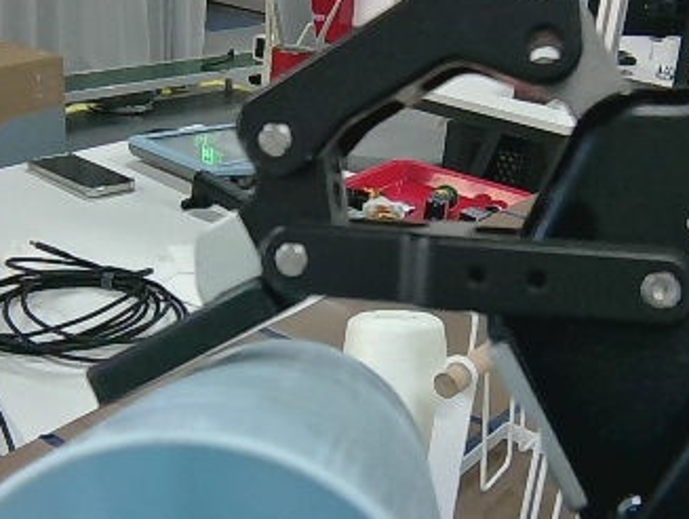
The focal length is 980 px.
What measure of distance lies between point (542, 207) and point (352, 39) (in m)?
0.040

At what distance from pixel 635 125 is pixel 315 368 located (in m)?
0.074

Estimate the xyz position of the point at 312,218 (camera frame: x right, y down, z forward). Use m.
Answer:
(-0.005, -0.007, 0.162)

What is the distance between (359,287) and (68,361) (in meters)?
0.846

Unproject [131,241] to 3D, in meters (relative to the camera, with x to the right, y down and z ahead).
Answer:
(-0.266, -0.022, 1.237)

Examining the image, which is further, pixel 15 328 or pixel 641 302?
pixel 15 328

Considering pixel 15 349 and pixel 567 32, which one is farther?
pixel 15 349

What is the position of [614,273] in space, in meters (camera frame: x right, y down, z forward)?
(0.040, 0.002, 0.143)

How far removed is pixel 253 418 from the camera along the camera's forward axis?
146mm

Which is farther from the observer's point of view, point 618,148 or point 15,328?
point 15,328

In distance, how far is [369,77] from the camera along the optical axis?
0.155 m

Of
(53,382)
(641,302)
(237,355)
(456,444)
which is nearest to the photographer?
(641,302)

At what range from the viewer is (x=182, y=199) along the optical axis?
1.394 m

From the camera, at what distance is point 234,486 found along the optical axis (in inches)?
8.03

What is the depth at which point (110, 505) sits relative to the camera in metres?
0.182

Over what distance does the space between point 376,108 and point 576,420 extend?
0.194 feet

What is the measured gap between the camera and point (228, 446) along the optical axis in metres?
0.135

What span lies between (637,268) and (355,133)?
0.168ft

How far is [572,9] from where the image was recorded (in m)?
0.149

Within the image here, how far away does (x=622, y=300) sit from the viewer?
0.144 meters

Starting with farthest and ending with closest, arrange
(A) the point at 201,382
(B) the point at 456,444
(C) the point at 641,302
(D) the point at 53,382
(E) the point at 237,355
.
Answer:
(D) the point at 53,382 → (B) the point at 456,444 → (E) the point at 237,355 → (A) the point at 201,382 → (C) the point at 641,302

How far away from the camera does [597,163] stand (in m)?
0.149

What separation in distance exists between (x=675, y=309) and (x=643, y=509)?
0.032 metres
